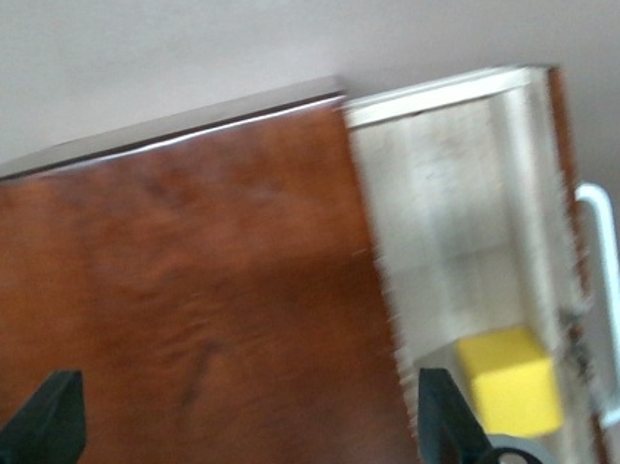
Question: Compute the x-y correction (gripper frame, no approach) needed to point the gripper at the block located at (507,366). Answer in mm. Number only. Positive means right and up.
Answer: [+149, -76]

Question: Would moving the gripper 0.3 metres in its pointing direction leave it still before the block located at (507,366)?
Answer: no

